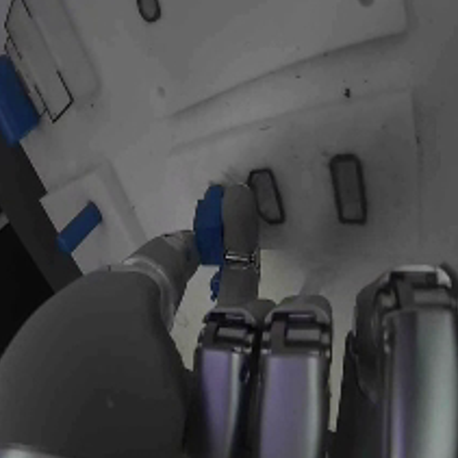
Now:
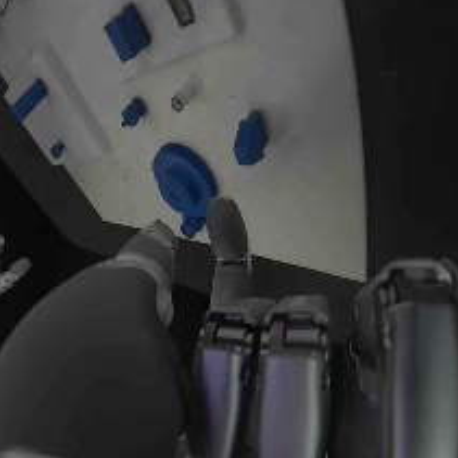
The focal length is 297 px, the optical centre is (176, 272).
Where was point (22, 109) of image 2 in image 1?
[70, 239]
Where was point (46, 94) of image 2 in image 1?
[99, 223]
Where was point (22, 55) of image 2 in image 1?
[73, 167]
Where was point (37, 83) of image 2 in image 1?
[90, 208]
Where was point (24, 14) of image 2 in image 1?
[83, 122]
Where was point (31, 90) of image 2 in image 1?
[81, 215]
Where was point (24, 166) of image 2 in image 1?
[51, 267]
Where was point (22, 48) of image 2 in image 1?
[72, 160]
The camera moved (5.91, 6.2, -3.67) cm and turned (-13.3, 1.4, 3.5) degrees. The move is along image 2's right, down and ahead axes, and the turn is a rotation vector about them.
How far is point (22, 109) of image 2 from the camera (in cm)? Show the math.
In image 1: (70, 239)
Lens distortion: too large to triangulate
Depth ≈ 24.8 cm
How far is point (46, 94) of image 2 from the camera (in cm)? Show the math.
In image 1: (99, 223)
Lens distortion: too large to triangulate
Depth ≈ 26.5 cm
